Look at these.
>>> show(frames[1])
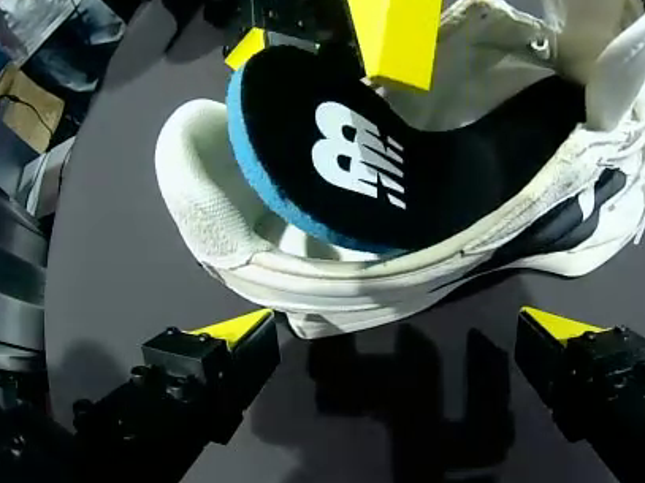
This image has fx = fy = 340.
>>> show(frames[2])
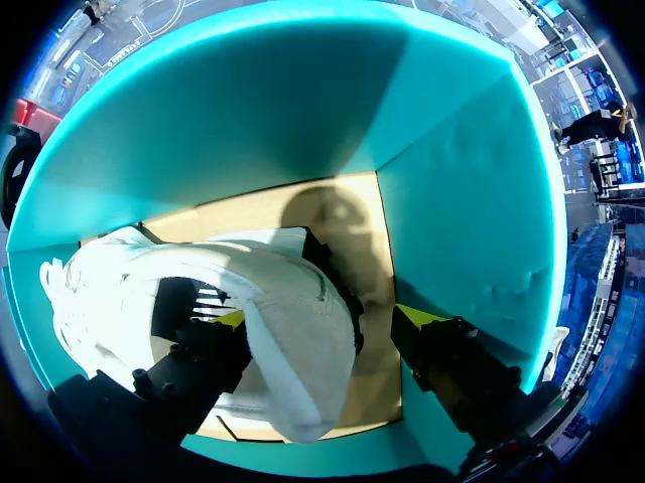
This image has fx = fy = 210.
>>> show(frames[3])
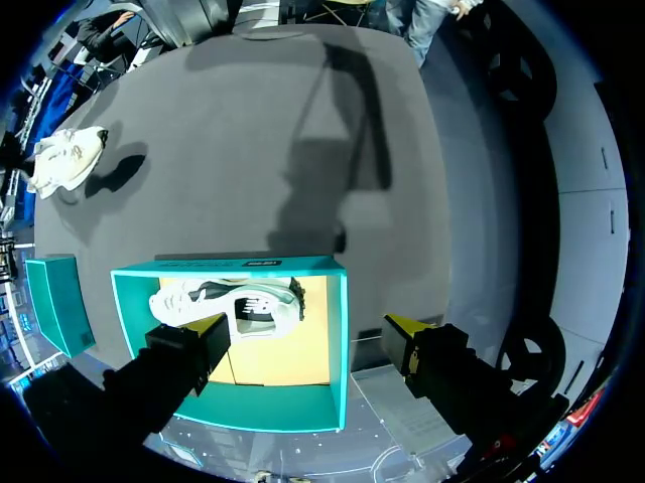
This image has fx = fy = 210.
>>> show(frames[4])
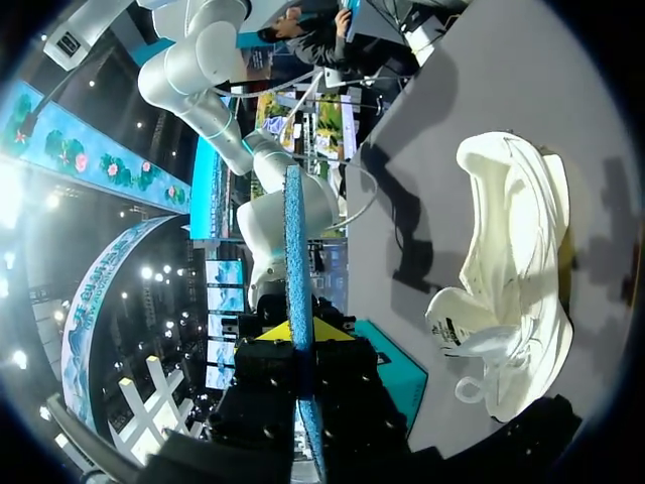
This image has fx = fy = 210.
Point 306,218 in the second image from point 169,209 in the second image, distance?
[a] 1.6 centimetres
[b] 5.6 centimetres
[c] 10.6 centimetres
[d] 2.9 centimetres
[c] 10.6 centimetres
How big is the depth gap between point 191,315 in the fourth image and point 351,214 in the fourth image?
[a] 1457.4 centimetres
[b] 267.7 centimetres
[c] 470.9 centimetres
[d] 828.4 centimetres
[c] 470.9 centimetres
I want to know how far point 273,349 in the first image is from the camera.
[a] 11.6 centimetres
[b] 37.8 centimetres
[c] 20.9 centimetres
[a] 11.6 centimetres
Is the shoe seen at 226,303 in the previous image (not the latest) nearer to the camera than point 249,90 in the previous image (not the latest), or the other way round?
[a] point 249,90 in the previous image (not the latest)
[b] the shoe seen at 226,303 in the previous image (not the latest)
[b] the shoe seen at 226,303 in the previous image (not the latest)
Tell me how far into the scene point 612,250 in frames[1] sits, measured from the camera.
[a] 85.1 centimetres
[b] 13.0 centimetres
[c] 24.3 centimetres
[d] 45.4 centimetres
[b] 13.0 centimetres
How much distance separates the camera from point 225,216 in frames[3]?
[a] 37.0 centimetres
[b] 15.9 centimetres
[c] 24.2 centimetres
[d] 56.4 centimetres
[a] 37.0 centimetres
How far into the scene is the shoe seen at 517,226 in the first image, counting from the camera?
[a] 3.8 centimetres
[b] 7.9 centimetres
[b] 7.9 centimetres
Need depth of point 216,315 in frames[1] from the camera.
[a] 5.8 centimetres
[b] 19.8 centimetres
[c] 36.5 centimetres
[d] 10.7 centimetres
[b] 19.8 centimetres
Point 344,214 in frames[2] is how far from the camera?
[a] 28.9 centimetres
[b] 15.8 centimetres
[b] 15.8 centimetres
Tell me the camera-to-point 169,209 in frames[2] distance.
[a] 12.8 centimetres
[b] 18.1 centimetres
[a] 12.8 centimetres
